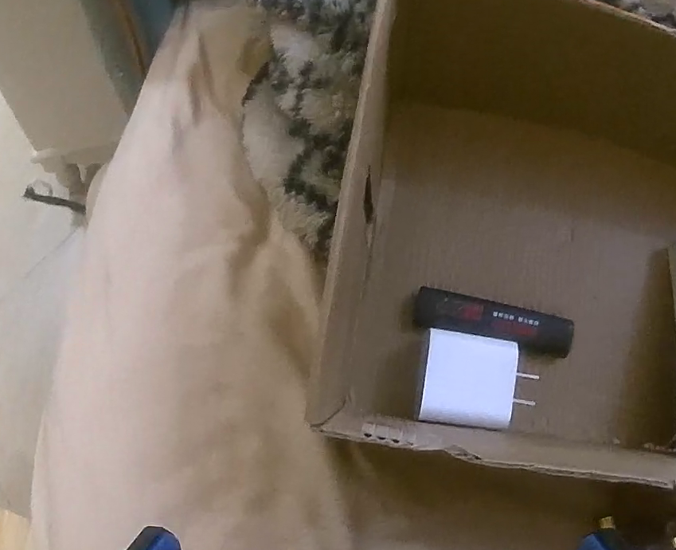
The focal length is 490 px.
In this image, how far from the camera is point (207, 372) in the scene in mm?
238

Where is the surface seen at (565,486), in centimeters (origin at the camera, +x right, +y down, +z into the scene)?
(11.0, 9.8, 20.1)

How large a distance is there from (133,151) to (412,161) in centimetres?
21.0

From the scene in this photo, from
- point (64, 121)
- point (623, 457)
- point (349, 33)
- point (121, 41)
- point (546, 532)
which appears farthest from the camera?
point (64, 121)

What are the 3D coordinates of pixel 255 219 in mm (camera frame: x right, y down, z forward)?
(-49, -34, 291)

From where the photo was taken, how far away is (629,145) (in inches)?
10.02

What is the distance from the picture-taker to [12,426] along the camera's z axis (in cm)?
71.4

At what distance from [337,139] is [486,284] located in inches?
4.38

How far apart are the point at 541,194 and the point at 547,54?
82 mm

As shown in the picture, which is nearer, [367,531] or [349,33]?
[367,531]

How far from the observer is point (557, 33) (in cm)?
18.9

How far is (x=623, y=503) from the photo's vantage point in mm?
194

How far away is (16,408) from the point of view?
731 millimetres

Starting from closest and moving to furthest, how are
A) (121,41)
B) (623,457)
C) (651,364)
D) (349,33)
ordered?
(623,457) < (651,364) < (349,33) < (121,41)

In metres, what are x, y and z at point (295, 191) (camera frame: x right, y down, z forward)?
(-0.023, -0.047, 0.270)

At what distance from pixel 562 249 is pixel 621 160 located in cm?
7.6

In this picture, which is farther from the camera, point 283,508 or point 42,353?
point 42,353

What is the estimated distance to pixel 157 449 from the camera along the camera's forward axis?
217 mm

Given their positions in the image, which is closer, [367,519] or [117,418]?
[367,519]

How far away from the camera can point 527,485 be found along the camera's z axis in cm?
20.3

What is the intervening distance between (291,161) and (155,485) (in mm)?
185

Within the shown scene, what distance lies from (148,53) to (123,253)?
28.1cm

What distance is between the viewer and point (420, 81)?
0.254 metres
